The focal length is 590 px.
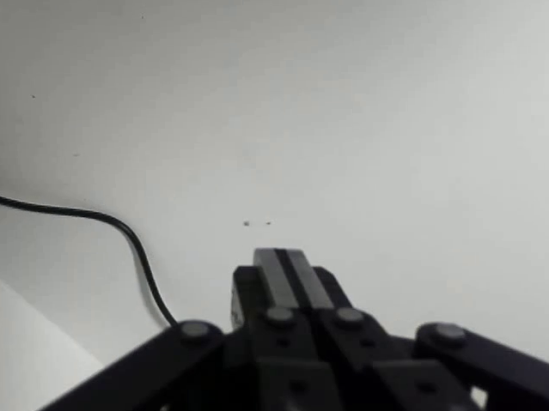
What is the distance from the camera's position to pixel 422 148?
0.462m

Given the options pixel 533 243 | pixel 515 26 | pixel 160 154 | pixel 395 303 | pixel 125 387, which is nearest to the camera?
pixel 125 387

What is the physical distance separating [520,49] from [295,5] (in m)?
0.147

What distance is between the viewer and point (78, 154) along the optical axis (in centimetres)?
47.8

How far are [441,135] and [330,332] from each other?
357 millimetres

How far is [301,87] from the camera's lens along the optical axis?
1.439 feet

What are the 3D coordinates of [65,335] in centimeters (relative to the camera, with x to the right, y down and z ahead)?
(-22.5, 14.1, 60.6)

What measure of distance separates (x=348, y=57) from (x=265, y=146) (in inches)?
3.54

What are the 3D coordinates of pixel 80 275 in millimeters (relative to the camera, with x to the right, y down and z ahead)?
(-191, 69, 556)

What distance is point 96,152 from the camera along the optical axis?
1.562ft

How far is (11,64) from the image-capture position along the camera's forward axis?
1.427 feet

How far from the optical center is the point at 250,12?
0.409m

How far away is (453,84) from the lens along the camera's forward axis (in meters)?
0.434

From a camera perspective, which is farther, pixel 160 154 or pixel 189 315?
pixel 189 315

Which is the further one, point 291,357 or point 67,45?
point 67,45

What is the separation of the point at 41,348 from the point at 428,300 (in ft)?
1.236

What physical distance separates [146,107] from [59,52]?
0.078 meters

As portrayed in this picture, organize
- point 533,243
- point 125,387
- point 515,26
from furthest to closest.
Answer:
1. point 533,243
2. point 515,26
3. point 125,387

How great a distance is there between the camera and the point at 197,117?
0.454m

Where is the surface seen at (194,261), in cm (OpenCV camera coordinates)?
(-7.4, 5.1, 53.6)

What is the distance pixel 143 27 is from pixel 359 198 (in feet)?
0.703

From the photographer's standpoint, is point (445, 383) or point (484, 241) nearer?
point (445, 383)

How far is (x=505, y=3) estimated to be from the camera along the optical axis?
40.3 cm
